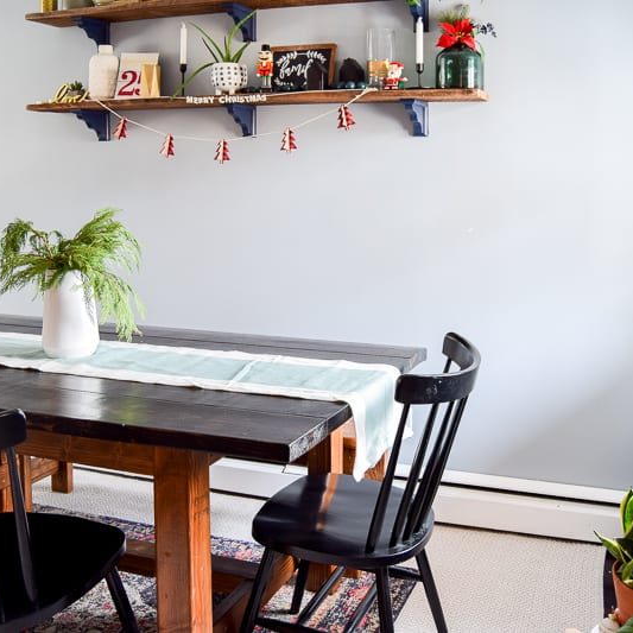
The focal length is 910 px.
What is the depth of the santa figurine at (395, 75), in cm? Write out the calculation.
Edge pixels: (394, 61), (394, 89)
True span ~ 9.2 cm
Span in pixels = 89 - 61 = 28 px
Distance from the camera = focal length * true span / span in pixels = 910 * 9.2 / 28 = 299.0 cm
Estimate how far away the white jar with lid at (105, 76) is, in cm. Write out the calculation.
Edge pixels: (105, 44), (101, 100)
True span ~ 21.3 cm
Span in pixels = sqrt((105 - 101)**2 + (100 - 44)**2) = 56 px
Distance from the camera = focal length * true span / span in pixels = 910 * 21.3 / 56 = 346.1 cm
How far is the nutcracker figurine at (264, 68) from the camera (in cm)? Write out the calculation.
Edge pixels: (265, 44), (265, 91)
True span ~ 16.6 cm
Span in pixels = 91 - 44 = 47 px
Distance from the camera = focal length * true span / span in pixels = 910 * 16.6 / 47 = 321.4 cm
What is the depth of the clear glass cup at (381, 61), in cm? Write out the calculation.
Edge pixels: (379, 27), (380, 87)
True span ~ 20.3 cm
Span in pixels = sqrt((380 - 379)**2 + (87 - 27)**2) = 60 px
Distance from the camera = focal length * true span / span in pixels = 910 * 20.3 / 60 = 307.9 cm
